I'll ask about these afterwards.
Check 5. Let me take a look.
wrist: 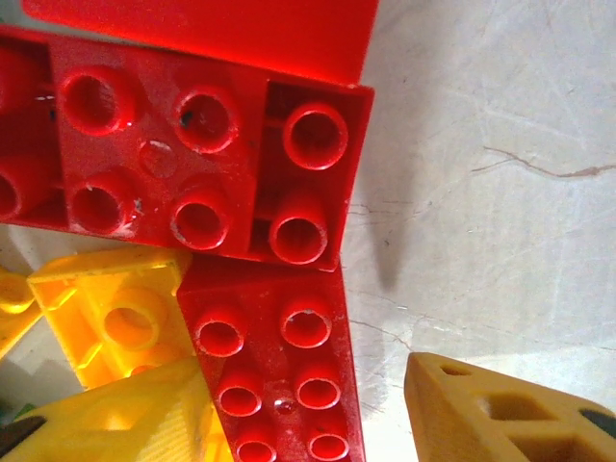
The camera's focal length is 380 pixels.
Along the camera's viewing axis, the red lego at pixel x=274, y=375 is 7.5 cm out.
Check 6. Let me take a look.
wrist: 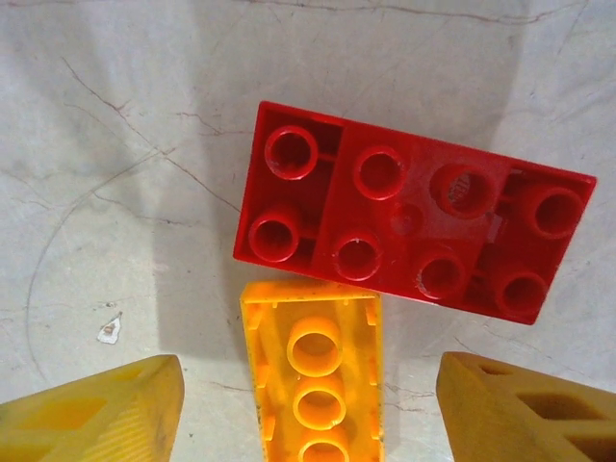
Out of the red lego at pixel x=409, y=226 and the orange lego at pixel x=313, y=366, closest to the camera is the red lego.
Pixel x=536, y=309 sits 7.3 cm from the camera.
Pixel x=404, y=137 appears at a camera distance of 6.8 cm.
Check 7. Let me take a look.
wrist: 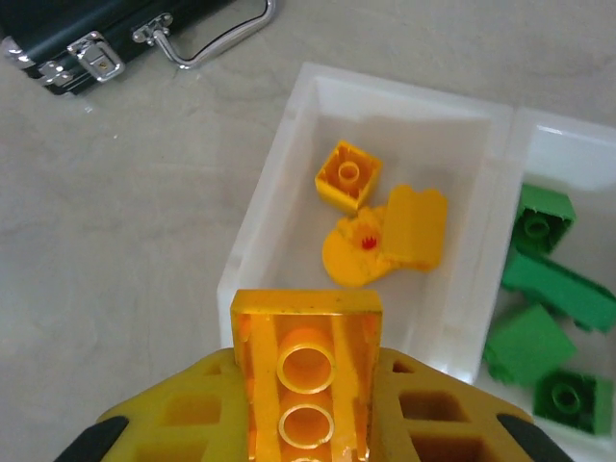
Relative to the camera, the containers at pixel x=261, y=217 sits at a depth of 20.4 cm.
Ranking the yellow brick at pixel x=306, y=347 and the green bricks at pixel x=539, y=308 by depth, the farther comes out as the green bricks.
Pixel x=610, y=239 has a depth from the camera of 24.7 cm.
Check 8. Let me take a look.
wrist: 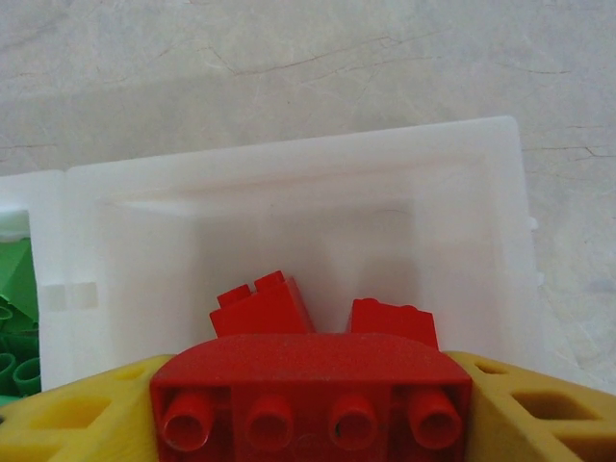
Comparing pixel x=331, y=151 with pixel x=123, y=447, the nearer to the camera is pixel x=123, y=447.
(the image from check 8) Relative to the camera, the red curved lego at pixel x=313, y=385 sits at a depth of 6.5 cm.
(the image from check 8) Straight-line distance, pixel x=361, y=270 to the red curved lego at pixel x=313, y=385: 10.9 cm.
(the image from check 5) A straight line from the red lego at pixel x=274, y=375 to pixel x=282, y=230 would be 3.2 cm long.
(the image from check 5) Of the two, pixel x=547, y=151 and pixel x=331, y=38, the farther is pixel x=547, y=151.
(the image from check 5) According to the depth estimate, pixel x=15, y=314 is 8.3 cm from the camera.
